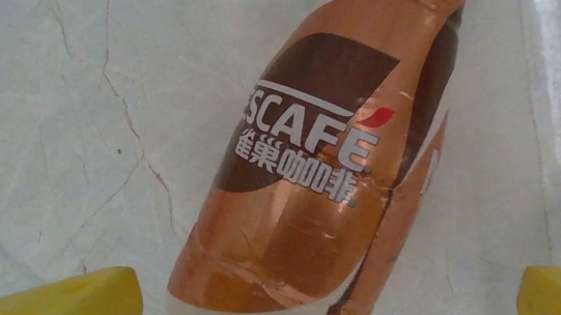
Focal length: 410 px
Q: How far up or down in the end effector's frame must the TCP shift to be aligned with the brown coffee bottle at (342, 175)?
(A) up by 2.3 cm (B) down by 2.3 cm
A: A
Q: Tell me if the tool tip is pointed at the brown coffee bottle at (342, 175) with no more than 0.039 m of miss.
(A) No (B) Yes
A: B
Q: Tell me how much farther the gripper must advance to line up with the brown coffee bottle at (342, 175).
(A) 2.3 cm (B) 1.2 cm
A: B
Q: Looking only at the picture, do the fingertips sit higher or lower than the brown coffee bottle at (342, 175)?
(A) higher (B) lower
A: B
